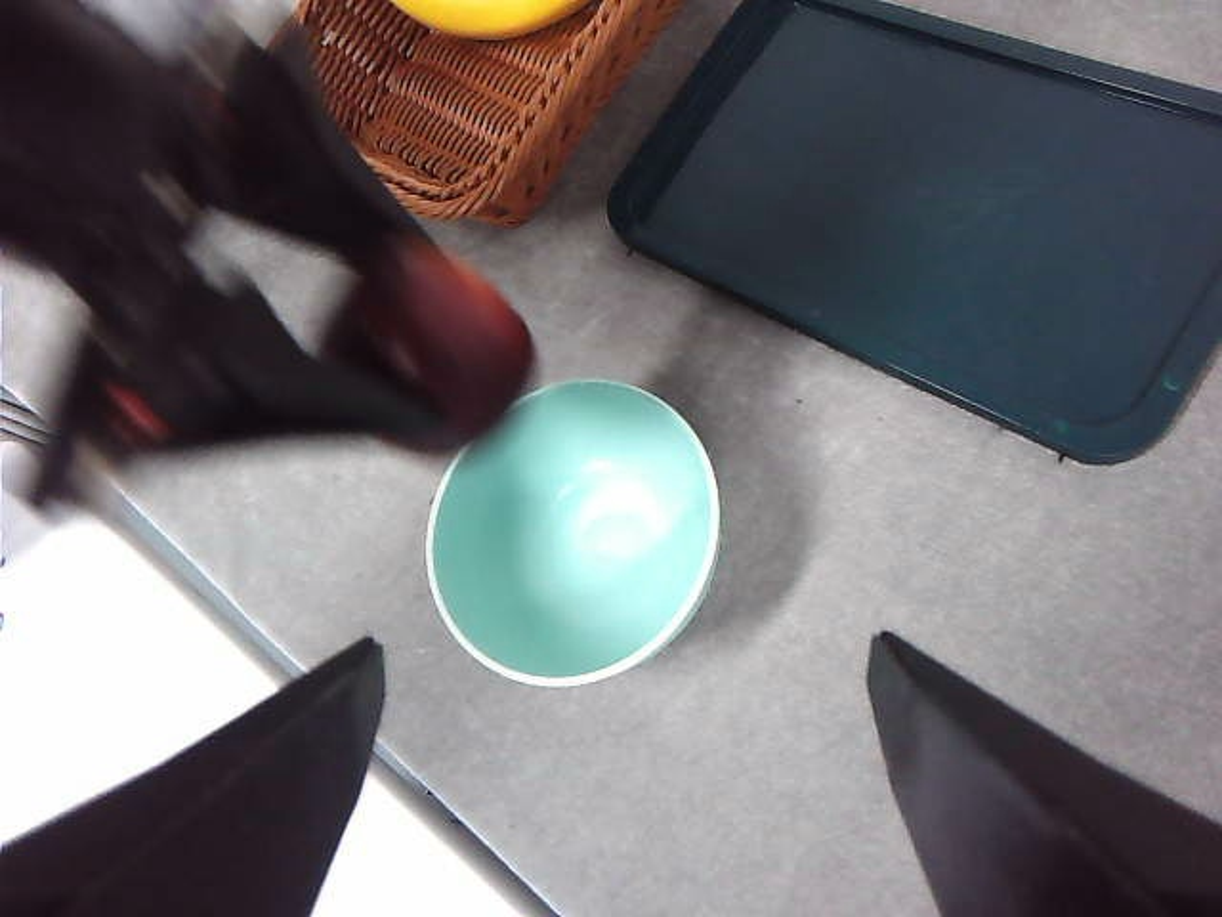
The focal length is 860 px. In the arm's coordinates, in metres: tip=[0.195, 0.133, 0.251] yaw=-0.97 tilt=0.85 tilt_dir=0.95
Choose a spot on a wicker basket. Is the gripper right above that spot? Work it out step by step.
Wicker basket: pixel (468, 128)
Spot straight below the gripper: (843, 771)
Error right in the image ≈ -0.168 m
Error up in the image ≈ 0.332 m
Image right, in the arm's axes = (cos(yaw), sin(yaw)) = (cos(-0.97), sin(-0.97)) = (0.565, -0.825)
Image up, in the arm's axes = (-sin(yaw), cos(yaw)) = (0.825, 0.565)
Move = error right * image right + error up * image up = -0.168 * (0.565, -0.825) + 0.332 * (0.825, 0.565) = (0.179, 0.326) m
Target = tip + move = (0.195, 0.133) + (0.179, 0.326) = (0.374, 0.459) m
Distance to move = sqrt(0.179^2 + 0.326^2) = 0.372 m
Lined up (within 0.02 m)? 0.372 >= 0.02, so no
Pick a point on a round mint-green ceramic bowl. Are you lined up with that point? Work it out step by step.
Round mint-green ceramic bowl: pixel (575, 524)
Spot straight below the gripper: (843, 771)
Error right in the image ≈ -0.107 m
Error up in the image ≈ 0.105 m
Image right, in the arm's axes = (cos(yaw), sin(yaw)) = (cos(-0.97), sin(-0.97)) = (0.565, -0.825)
Image up, in the arm's axes = (-sin(yaw), cos(yaw)) = (0.825, 0.565)
Move = error right * image right + error up * image up = -0.107 * (0.565, -0.825) + 0.105 * (0.825, 0.565) = (0.026, 0.148) m
Target = tip + move = (0.195, 0.133) + (0.026, 0.148) = (0.221, 0.281) m
Distance to move = sqrt(0.026^2 + 0.148^2) = 0.150 m
Lined up (within 0.02 m)? 0.150 >= 0.02, so no
